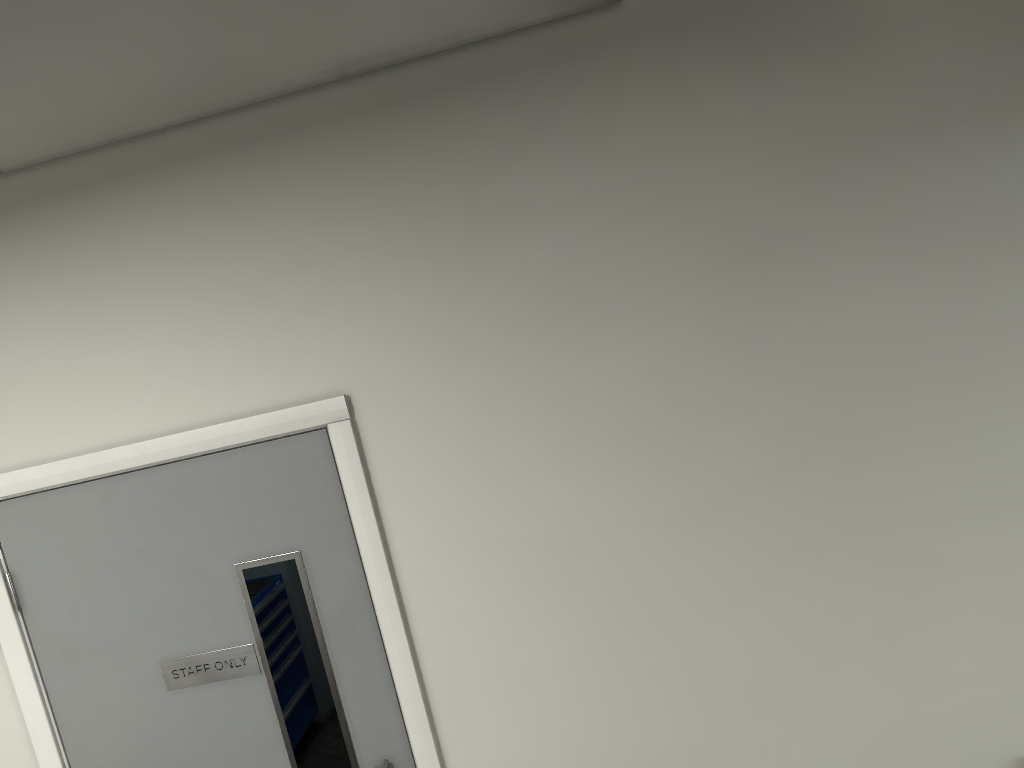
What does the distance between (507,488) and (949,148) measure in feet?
3.446

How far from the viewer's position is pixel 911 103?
4.549 ft

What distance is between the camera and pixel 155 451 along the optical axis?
1580 mm

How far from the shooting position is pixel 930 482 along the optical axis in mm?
1467

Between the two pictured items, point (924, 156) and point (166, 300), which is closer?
point (924, 156)

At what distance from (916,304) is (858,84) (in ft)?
1.385

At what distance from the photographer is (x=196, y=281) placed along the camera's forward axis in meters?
1.542

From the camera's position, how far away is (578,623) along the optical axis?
1563 mm

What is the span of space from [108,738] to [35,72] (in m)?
1.391

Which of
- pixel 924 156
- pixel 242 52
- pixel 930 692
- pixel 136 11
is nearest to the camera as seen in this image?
pixel 136 11

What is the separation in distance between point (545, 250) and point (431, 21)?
1.481ft

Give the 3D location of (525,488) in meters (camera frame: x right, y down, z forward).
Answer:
(0.027, 0.213, 1.537)

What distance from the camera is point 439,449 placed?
154.2 cm

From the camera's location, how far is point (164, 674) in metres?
1.656

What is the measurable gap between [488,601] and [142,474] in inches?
30.78

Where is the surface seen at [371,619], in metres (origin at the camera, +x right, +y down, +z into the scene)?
(-0.298, 0.499, 1.602)

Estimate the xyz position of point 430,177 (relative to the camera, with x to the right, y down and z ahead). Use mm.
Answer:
(-159, -404, 1477)

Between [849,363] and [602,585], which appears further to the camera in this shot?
[602,585]

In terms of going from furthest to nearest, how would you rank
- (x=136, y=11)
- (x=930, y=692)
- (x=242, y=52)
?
(x=930, y=692) > (x=242, y=52) > (x=136, y=11)

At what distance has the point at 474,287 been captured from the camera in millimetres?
1496

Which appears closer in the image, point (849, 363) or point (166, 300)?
point (849, 363)

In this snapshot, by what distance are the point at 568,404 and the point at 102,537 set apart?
3.431ft

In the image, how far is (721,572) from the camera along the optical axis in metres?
1.524
